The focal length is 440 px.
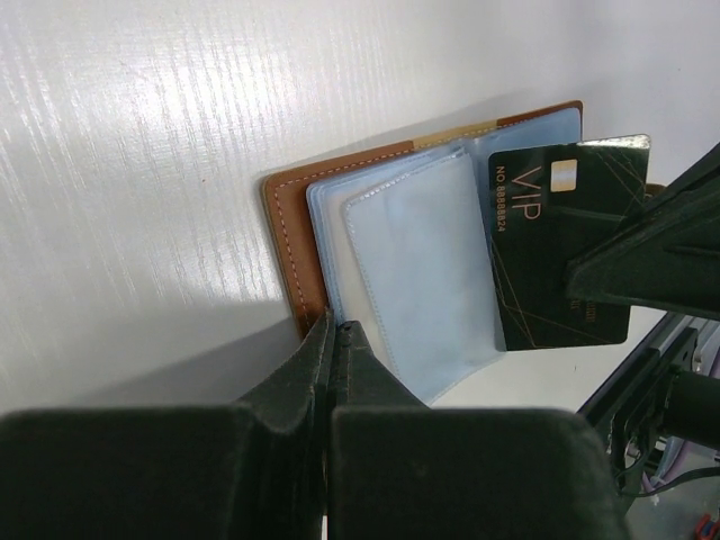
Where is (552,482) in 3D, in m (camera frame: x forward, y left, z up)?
(0.030, -0.013, -0.014)

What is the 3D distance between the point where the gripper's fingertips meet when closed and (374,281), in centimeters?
2.0

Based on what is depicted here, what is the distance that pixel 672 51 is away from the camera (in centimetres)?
33.7

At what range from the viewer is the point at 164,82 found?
0.369 feet

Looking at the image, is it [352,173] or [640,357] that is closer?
[352,173]

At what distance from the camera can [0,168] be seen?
0.094 meters

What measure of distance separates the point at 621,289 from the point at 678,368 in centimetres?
34.0

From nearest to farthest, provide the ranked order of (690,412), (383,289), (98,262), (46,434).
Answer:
(46,434), (98,262), (383,289), (690,412)

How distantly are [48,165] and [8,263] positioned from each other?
24 millimetres

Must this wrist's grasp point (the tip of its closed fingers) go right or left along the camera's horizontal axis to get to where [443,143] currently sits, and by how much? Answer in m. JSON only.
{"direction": "right", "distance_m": 0.037}

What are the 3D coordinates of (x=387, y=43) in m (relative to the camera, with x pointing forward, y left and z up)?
(0.157, -0.009, 0.083)

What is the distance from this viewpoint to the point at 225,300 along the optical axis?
0.131 m

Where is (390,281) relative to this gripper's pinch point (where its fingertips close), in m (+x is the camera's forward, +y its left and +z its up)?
(0.008, -0.016, 0.016)

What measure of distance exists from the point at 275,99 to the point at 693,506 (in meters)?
0.752

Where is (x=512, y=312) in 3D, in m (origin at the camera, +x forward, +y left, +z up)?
(0.188, -0.064, -0.016)

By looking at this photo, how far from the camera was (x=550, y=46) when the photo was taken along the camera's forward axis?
0.742ft

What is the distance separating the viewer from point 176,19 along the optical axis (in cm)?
11.2

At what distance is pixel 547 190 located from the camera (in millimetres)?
166

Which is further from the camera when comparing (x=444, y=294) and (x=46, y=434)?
(x=444, y=294)

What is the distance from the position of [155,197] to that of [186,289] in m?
0.026

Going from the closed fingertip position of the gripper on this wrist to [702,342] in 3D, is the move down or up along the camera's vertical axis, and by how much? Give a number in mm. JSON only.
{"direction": "down", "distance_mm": 57}

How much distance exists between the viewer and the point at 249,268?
0.134 m

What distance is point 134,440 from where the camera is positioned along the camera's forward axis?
32 millimetres

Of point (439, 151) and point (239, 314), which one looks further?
point (439, 151)

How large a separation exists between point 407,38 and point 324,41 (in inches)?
1.53

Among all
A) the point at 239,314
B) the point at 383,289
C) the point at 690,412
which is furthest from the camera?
the point at 690,412

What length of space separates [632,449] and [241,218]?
0.400m
